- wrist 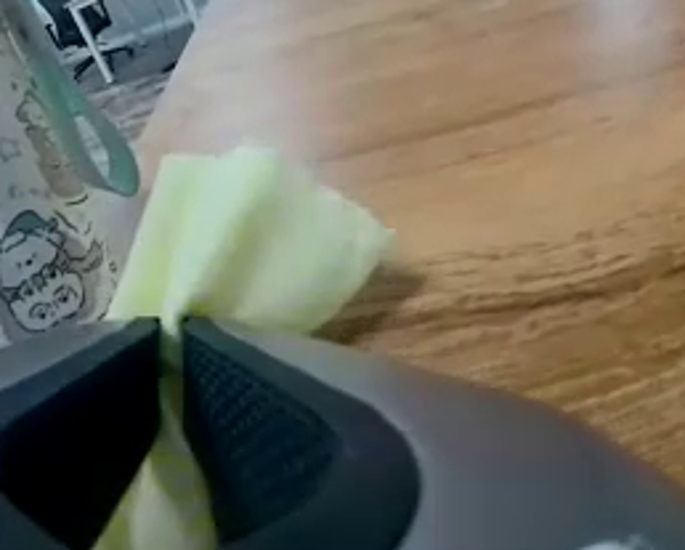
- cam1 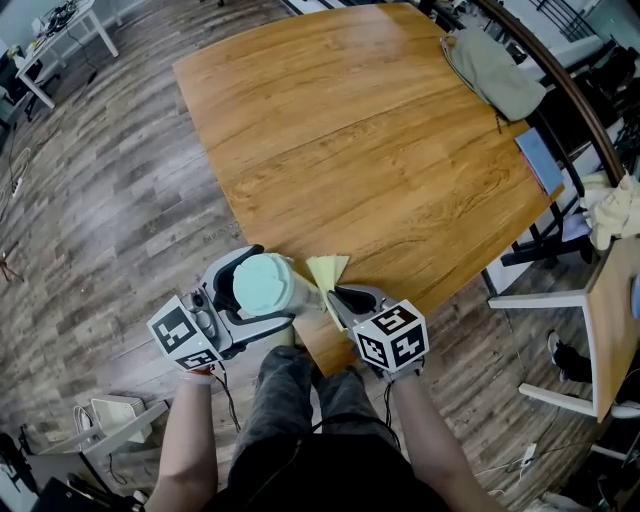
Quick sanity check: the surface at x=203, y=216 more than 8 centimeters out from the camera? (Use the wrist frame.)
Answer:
Yes
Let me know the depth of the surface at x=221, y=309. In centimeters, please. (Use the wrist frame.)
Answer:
11.5 centimeters
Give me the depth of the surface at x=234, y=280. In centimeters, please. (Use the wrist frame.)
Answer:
11.5 centimeters
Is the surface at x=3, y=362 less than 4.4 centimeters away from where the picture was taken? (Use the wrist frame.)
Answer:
No
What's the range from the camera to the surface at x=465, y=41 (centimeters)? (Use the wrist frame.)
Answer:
26.6 centimeters
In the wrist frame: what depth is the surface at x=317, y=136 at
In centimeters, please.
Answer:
23.3 centimeters
